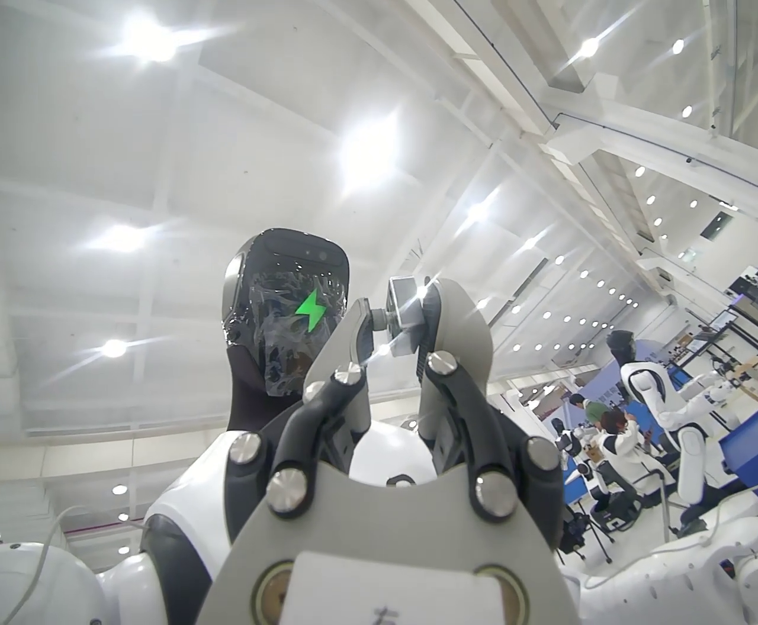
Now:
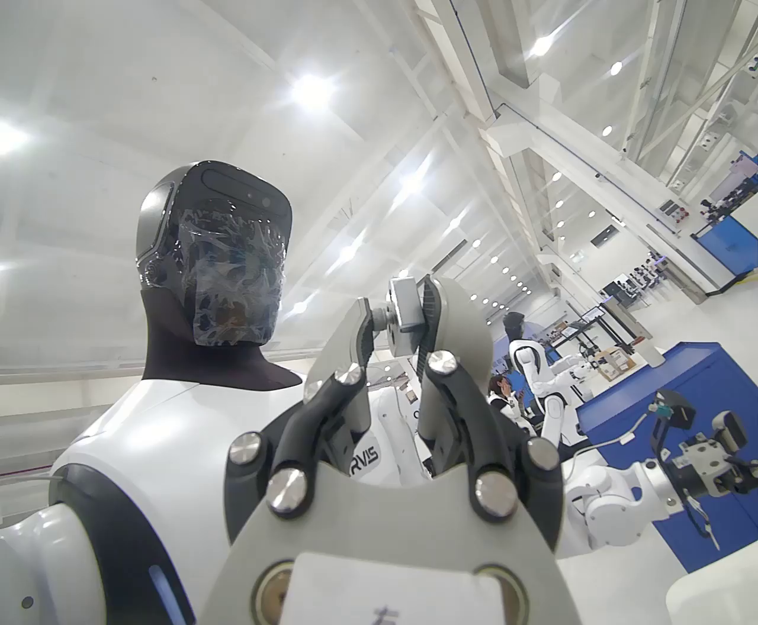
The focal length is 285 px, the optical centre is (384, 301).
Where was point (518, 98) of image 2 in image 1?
[575, 104]
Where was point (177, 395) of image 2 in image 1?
hidden
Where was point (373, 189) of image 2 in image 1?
[437, 224]
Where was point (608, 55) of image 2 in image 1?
[665, 36]
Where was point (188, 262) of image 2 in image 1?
[258, 320]
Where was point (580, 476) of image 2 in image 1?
[727, 532]
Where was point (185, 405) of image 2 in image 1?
hidden
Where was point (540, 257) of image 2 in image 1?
[641, 263]
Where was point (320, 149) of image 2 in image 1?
[380, 199]
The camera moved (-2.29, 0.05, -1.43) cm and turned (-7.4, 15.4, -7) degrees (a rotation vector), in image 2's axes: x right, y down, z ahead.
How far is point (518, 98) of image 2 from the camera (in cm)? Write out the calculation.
Same point in image 1: (575, 104)
Lens distortion: too large to triangulate
Estimated depth: about 387.3 cm
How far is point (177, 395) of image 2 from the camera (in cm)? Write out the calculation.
Same point in image 1: hidden, so can't triangulate
Estimated depth: about 26.0 cm
